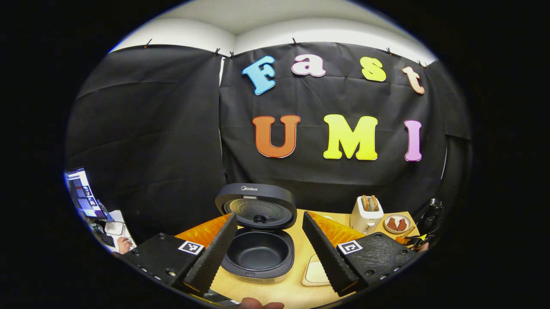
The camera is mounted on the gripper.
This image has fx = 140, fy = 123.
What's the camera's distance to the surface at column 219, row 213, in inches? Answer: I'd say 37.7 inches.
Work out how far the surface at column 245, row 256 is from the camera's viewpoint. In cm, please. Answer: The surface at column 245, row 256 sits about 34.4 centimeters away.
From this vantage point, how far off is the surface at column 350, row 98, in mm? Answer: 647 millimeters from the camera.
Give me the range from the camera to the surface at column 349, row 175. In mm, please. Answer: Roughly 707 millimeters.
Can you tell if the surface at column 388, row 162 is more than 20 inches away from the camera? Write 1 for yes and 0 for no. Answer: 1
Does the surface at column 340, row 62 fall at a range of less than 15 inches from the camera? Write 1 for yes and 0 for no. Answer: 0
